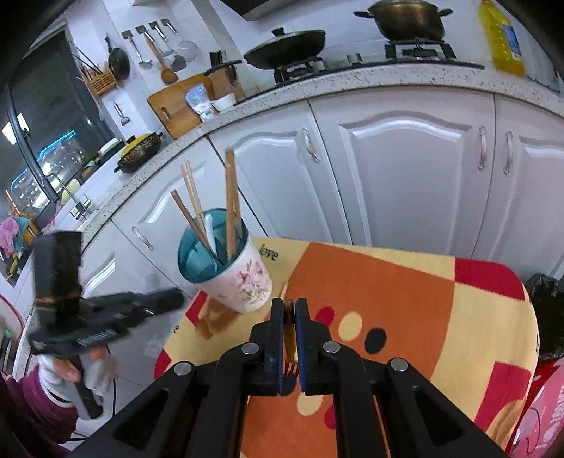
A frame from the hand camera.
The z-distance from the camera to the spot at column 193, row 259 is 336 millimeters.
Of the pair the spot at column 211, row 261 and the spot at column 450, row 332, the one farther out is the spot at column 211, row 261.
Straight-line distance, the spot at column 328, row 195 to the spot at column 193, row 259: 485 millimeters.
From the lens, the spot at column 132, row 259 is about 595 millimeters away.
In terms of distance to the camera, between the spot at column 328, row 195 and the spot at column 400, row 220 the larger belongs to the spot at column 328, row 195.
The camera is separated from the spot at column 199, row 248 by 347 millimeters.
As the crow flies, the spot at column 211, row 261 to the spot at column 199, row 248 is 29 millimeters.
